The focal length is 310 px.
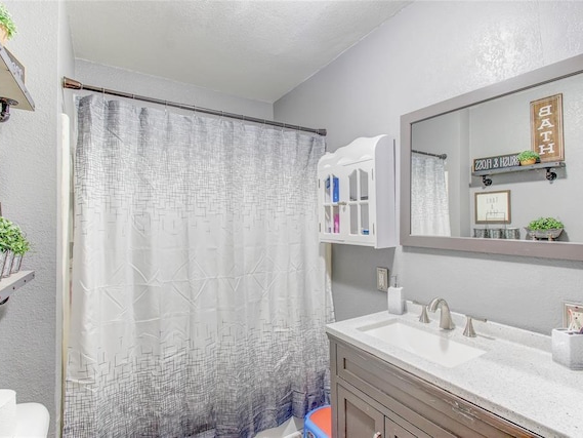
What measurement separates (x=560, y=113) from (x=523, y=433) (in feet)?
3.45

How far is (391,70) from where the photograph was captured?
176cm

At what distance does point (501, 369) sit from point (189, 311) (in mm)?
1459

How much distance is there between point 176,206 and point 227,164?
1.32 ft

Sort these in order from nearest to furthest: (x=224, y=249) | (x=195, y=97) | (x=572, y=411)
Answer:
(x=572, y=411) → (x=224, y=249) → (x=195, y=97)

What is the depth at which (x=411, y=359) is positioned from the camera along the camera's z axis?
1.10 metres

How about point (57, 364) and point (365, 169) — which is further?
point (365, 169)

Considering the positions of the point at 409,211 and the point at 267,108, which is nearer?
the point at 409,211

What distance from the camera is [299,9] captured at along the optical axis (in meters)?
1.66

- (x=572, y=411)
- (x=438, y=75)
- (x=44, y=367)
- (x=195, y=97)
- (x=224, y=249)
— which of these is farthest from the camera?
(x=195, y=97)

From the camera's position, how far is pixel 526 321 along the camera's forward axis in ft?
4.02

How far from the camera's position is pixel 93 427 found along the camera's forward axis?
143 cm

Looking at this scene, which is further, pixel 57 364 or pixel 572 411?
pixel 57 364

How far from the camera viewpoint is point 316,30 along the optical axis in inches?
72.4

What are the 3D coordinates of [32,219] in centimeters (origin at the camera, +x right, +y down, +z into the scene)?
(-94, 0, 112)

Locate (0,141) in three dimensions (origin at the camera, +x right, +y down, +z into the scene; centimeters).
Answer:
(-102, -27, 109)

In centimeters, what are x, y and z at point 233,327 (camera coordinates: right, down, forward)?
(-35, 65, 187)

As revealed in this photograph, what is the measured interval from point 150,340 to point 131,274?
366 millimetres

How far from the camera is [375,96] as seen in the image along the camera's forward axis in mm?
1858

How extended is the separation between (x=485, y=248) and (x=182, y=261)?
1.49 meters

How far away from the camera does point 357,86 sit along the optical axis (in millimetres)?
1986

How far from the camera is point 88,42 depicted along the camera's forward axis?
1927 millimetres

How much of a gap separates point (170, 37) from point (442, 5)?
4.95 ft
